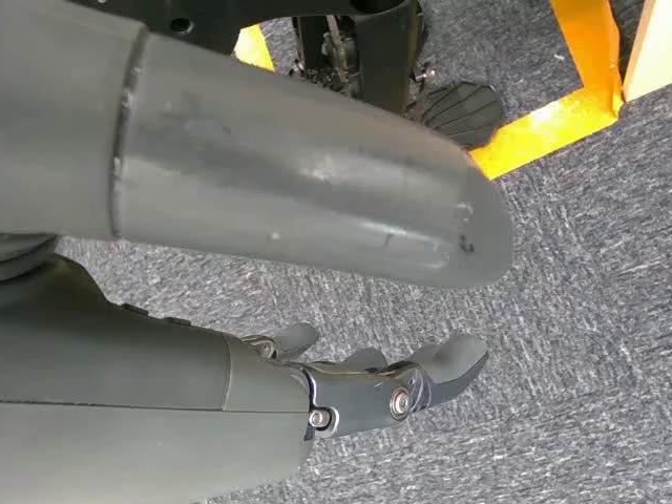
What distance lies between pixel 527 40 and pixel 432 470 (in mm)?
607

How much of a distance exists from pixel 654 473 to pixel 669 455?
0.028 m

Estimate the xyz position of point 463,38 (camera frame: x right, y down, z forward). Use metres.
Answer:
(0.182, -0.304, 0.655)

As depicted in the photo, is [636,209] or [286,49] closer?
[636,209]

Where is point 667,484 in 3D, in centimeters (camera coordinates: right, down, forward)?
(38.8, 27.3, 52.3)

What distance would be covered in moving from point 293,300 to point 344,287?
0.095 metres

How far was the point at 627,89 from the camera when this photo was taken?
530 mm

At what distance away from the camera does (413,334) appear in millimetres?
671

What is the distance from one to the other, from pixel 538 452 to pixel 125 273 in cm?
79.1

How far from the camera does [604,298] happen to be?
1.845 ft

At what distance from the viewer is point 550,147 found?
23.56 inches

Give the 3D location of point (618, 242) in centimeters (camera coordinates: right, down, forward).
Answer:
(35.0, -1.2, 55.7)

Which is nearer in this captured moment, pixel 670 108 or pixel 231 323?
pixel 670 108

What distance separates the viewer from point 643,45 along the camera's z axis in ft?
1.391

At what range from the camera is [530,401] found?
596 millimetres

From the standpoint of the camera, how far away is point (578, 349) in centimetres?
57.4

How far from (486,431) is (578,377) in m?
0.140

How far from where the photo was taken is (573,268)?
1.901 feet

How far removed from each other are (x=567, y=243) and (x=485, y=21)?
32.8 cm

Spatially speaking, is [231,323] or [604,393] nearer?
[604,393]

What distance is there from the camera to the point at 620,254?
55.6cm
